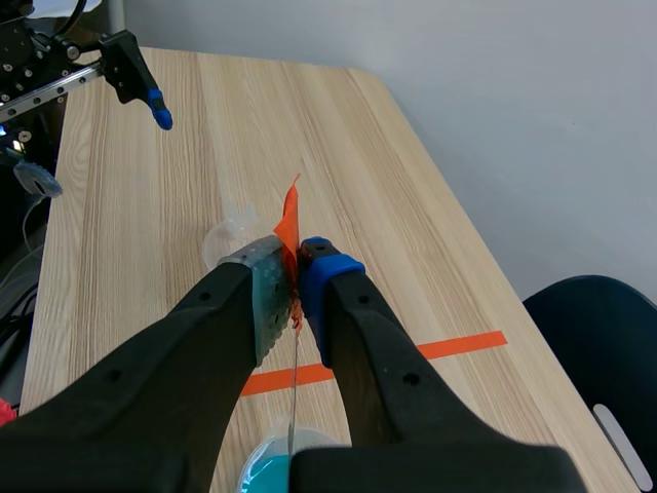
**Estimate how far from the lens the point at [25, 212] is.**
Approximately 1163 millimeters.

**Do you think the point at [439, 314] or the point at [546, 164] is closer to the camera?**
The point at [439, 314].

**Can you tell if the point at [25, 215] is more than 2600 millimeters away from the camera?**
No.

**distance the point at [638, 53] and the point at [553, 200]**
Approximately 346 millimeters.

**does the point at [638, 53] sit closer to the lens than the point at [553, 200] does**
Yes.

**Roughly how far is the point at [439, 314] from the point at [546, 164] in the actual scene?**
Approximately 582 millimeters.

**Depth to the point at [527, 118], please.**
Approximately 858 millimeters.

